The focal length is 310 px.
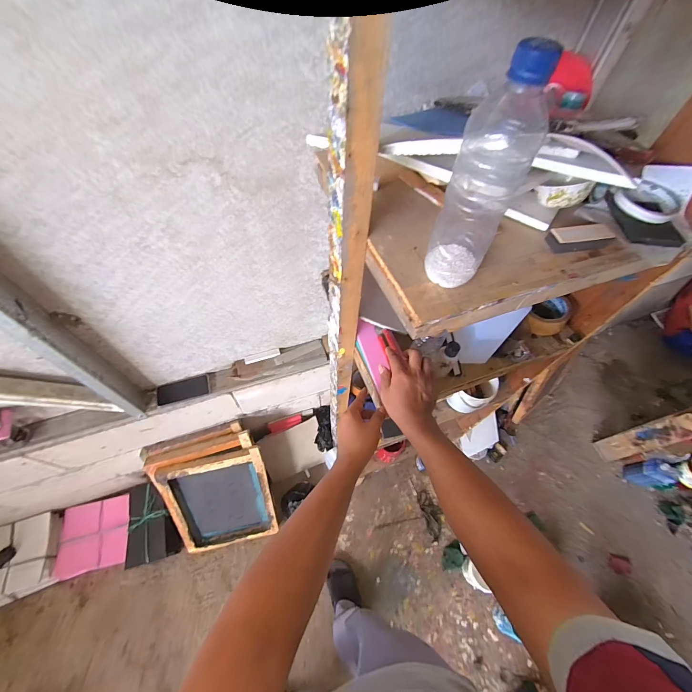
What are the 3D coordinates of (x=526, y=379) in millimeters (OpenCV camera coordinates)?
(514, 94, 889)

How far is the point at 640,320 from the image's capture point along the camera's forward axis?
173.1cm

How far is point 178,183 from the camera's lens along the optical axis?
1.773ft

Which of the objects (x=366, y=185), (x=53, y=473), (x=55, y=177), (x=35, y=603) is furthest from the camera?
(x=35, y=603)

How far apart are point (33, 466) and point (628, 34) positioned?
5.742 feet

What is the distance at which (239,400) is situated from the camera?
1.08 m

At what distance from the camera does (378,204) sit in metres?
0.49

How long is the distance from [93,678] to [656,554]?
6.852 feet

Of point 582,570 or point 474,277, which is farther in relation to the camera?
point 582,570

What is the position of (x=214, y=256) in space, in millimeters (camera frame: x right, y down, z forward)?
(-286, -195, 680)

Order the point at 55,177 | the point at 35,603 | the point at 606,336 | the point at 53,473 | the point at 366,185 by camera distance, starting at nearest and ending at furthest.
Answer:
the point at 366,185, the point at 55,177, the point at 53,473, the point at 35,603, the point at 606,336

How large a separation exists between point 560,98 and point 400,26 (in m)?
0.29

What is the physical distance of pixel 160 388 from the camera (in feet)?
3.25

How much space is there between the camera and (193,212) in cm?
58.9

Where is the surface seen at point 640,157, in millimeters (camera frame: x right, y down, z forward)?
(375, -239, 396)

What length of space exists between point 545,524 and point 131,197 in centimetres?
170.7

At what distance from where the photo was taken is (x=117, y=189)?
20.28 inches

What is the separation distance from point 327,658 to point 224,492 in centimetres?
66.1

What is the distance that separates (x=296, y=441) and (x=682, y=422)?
1.46m

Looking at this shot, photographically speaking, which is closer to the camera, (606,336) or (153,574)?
(153,574)

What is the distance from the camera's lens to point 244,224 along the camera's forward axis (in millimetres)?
644

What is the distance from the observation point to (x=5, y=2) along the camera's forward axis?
337mm

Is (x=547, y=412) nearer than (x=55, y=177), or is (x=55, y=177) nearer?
(x=55, y=177)
